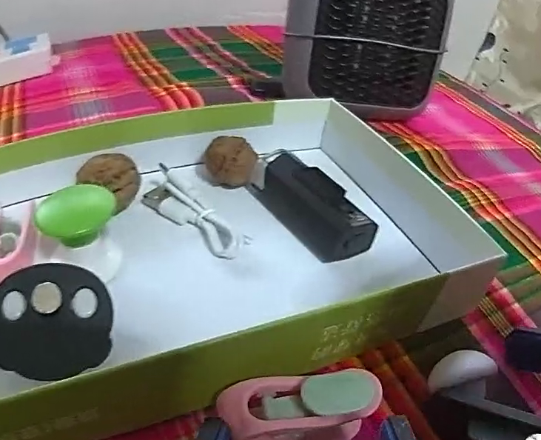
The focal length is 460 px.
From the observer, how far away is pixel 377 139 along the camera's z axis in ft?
0.765

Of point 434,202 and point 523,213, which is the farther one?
point 523,213

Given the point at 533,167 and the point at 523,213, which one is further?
the point at 533,167

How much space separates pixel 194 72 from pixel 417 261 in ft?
0.889

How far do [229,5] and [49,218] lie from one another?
49.4cm

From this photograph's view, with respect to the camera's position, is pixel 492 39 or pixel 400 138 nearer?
pixel 400 138

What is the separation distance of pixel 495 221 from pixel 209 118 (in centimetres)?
17.5

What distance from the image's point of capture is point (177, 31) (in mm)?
504

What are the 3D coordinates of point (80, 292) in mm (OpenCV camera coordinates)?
(-66, 23, 146)

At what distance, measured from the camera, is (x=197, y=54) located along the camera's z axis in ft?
1.415

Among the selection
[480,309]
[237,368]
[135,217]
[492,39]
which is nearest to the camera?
[237,368]

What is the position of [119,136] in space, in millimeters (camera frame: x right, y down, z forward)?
(-76, -44, 220)

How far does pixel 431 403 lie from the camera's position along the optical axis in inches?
5.44

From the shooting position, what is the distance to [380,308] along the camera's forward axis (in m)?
0.143

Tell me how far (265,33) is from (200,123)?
13.42 inches

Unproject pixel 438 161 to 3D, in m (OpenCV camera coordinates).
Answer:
(0.113, -0.043, 0.296)

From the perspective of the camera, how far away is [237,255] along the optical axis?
0.197m

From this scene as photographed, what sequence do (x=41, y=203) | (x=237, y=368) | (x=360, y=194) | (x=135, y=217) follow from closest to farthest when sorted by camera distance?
(x=237, y=368)
(x=41, y=203)
(x=135, y=217)
(x=360, y=194)

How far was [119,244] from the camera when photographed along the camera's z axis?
0.195m

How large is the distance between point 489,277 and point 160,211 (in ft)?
0.487

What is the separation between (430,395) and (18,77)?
0.408 meters

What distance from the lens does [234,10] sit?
1.864ft

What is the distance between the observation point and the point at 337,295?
18.4cm
